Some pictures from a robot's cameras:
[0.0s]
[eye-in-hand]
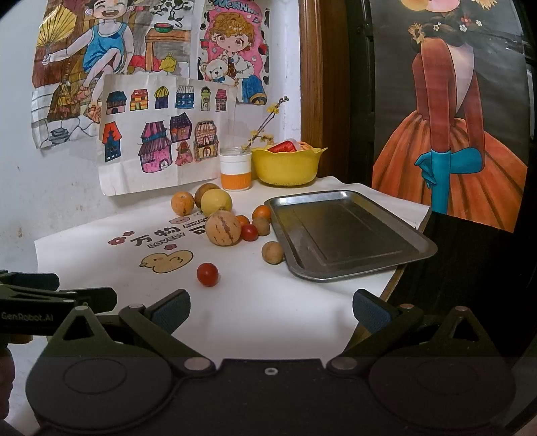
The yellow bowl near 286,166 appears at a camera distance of 61.0 cm.
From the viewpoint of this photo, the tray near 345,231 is 38.3 cm away.
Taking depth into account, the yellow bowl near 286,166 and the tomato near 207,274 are 42.8 cm apart.
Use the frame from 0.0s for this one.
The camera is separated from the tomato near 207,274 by 24.9 cm.
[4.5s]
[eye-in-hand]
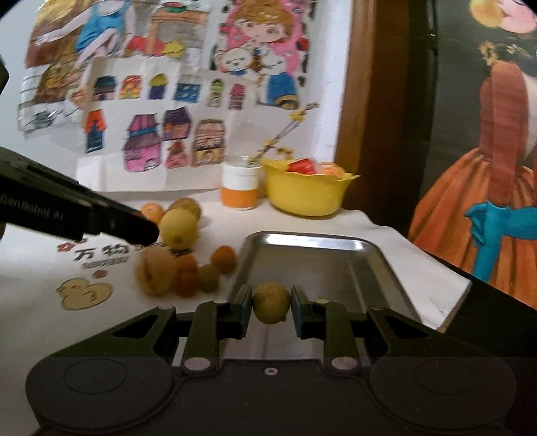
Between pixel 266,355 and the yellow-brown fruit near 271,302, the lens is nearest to the yellow-brown fruit near 271,302.
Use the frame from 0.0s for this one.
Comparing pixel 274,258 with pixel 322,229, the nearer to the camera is pixel 274,258.
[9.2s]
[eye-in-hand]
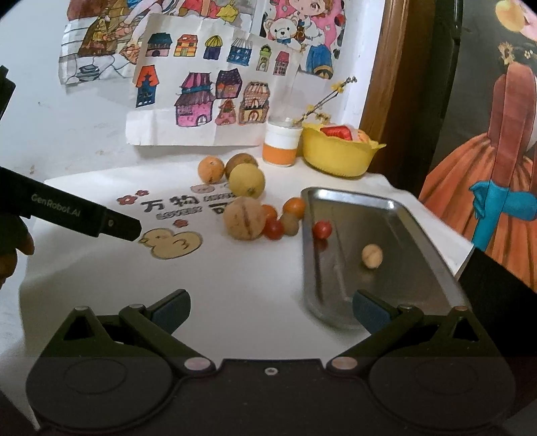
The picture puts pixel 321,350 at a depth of 18.3 cm.
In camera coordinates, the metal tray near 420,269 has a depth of 29.6 cm.
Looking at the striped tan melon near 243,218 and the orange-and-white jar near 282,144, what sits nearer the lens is the striped tan melon.
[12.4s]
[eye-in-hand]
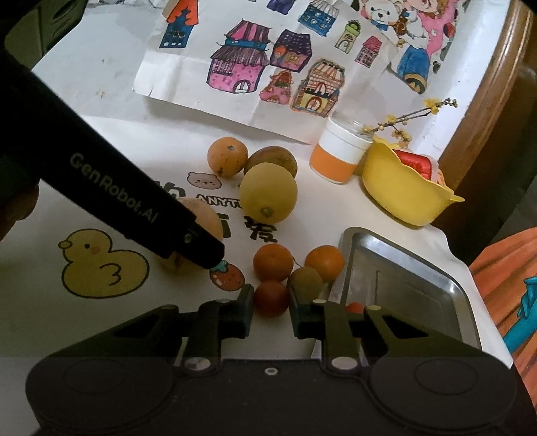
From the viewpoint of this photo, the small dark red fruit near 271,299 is 14.2 cm away.
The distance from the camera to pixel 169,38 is 23.9 cm.
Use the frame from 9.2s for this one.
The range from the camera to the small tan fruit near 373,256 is 27.9 cm.
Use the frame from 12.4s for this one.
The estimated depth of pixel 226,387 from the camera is 4.7 cm.
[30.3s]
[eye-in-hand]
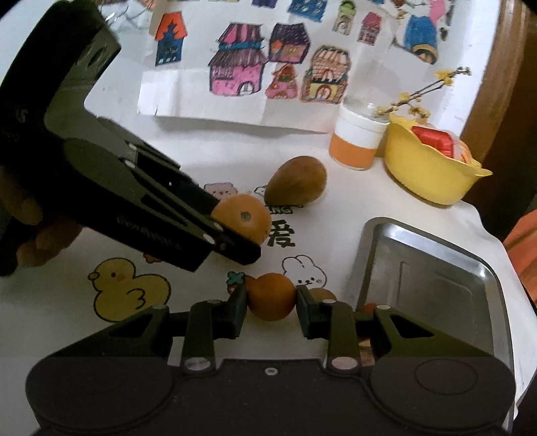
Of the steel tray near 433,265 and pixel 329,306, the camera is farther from the steel tray near 433,265.
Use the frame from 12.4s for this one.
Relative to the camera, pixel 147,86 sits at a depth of 26.6 cm.
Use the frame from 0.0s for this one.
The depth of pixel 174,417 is 3.6 cm.
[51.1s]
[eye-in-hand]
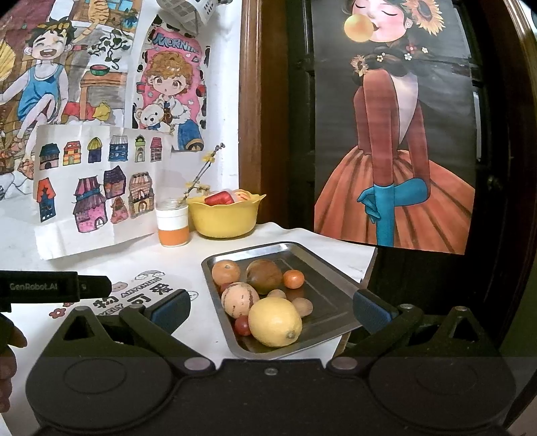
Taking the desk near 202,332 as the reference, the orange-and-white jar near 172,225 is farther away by 28.1 cm.
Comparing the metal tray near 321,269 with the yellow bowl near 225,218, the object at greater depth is the yellow bowl.
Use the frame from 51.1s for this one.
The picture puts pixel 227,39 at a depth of 66.6 cm.
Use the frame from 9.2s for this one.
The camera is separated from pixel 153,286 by 20.8 cm.
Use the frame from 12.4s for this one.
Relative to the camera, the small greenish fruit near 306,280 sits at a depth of 17.4 cm.
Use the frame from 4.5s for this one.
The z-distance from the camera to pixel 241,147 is 54.5 cm.
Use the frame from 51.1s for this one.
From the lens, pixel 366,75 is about 70.9 cm away.
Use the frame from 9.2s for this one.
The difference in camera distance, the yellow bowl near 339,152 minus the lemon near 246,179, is 15.9 cm.
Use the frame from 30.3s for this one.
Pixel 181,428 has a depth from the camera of 3.4 cm.
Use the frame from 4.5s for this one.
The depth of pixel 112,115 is 35.4 cm.
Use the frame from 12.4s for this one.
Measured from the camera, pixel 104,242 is 15.2 cm away.
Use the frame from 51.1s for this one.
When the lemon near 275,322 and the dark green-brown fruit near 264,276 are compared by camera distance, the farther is the dark green-brown fruit.
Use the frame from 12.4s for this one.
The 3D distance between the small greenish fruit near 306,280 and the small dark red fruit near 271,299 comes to 4.1 cm.
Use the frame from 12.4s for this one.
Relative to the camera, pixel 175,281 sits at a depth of 15.8 cm.
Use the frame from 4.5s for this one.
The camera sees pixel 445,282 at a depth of 33.3 cm.
